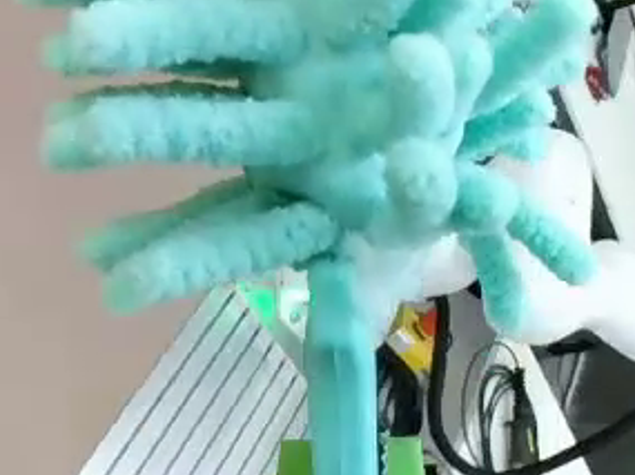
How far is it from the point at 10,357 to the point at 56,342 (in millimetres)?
45

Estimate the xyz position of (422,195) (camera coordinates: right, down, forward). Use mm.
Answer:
(14, -6, 108)

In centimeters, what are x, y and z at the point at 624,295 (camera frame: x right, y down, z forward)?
(34.1, 6.2, 85.3)

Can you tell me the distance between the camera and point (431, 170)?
10.8 centimetres

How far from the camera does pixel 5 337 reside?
0.580m

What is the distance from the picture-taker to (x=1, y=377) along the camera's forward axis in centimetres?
57.1

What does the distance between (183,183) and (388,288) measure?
0.643m

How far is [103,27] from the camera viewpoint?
9.8cm

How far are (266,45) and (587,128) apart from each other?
195.3 cm

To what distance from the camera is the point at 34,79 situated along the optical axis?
63.3 centimetres

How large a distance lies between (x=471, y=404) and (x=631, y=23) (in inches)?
69.67

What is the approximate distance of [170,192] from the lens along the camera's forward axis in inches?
28.87

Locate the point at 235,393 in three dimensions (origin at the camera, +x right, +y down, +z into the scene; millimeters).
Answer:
(-99, 185, 951)

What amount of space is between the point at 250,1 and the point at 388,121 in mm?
25

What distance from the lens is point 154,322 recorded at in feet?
2.290

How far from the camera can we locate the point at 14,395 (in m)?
0.579

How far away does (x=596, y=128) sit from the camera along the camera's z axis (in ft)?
6.432
